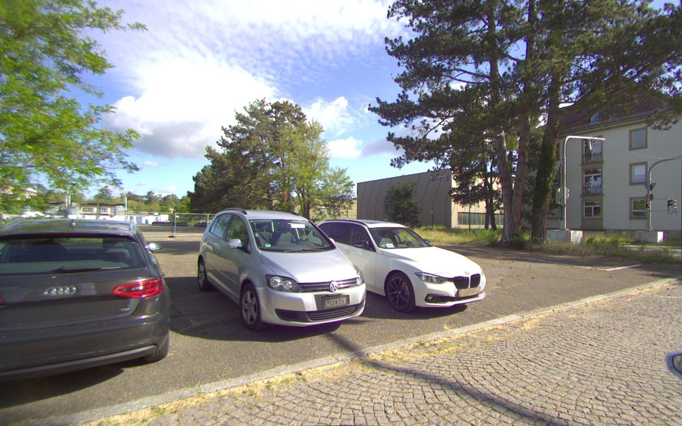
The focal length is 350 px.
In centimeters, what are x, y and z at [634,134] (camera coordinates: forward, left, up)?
(4131, -3437, 927)

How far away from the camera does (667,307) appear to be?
20.9 ft

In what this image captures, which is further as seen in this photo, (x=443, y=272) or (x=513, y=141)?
(x=513, y=141)

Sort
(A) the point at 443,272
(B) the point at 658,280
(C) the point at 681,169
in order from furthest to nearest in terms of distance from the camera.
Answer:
(C) the point at 681,169 > (B) the point at 658,280 > (A) the point at 443,272

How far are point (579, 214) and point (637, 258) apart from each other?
31970 mm

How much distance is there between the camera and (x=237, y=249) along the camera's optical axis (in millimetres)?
5346

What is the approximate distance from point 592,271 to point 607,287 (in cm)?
238

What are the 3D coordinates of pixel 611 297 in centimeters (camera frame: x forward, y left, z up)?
(746, -572, -168)

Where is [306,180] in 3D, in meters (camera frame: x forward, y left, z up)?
(45.33, 4.89, 4.31)

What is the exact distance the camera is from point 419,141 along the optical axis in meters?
16.3

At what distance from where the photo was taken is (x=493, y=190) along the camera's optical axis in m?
39.9

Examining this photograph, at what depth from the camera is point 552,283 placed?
334 inches

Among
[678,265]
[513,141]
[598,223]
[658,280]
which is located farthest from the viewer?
[598,223]

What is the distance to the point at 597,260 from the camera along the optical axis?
12.8 metres

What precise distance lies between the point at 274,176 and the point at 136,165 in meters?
34.8

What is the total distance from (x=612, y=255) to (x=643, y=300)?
8.42 metres

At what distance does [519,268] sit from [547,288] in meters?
2.76

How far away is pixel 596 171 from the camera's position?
1550 inches

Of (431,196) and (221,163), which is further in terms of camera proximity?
(431,196)

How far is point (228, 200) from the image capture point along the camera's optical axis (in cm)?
4381

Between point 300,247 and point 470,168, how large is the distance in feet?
132

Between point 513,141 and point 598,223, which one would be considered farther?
point 598,223

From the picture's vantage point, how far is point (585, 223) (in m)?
40.2
